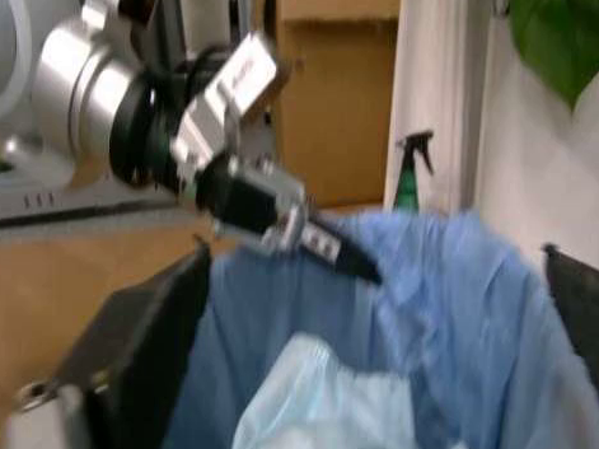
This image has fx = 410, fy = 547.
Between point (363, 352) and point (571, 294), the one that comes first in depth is point (571, 294).
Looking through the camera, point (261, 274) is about 29.7 centimeters away.
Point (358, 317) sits 29.9 centimeters from the camera.
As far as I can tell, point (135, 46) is 31.8 centimeters from the camera.
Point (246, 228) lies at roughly 28.5 centimeters from the camera.
